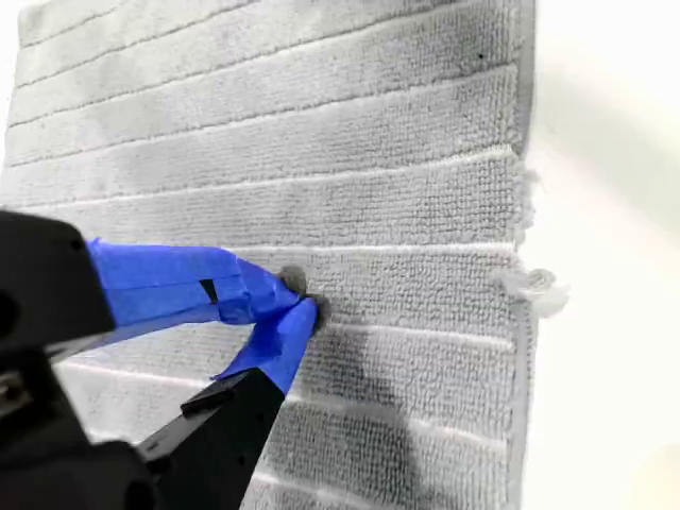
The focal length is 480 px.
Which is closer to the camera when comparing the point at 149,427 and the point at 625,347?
the point at 625,347

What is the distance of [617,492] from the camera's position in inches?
4.35

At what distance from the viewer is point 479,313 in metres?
0.13

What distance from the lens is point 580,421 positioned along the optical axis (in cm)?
11.7

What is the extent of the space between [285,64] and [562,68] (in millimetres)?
98

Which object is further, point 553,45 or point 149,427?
point 149,427

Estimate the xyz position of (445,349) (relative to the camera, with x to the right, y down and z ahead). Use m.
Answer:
(0.028, 0.026, 0.133)

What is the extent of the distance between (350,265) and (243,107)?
8.2 cm

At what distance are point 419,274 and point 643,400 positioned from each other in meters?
0.06

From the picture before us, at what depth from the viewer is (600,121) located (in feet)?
0.41

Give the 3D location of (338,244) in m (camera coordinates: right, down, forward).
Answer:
(-0.002, -0.003, 0.157)

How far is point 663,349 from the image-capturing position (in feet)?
0.36

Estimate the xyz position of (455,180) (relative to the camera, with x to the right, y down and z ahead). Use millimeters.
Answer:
(32, -22, 140)

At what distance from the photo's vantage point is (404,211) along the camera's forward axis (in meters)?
0.15

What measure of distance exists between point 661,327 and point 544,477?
0.149 ft

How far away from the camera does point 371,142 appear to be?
0.16 metres

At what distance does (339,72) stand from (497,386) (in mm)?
114

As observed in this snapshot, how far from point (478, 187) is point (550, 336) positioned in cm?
4.4

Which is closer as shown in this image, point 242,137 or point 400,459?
point 400,459

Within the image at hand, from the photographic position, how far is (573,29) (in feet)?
0.44

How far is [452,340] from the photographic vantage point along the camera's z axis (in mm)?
132
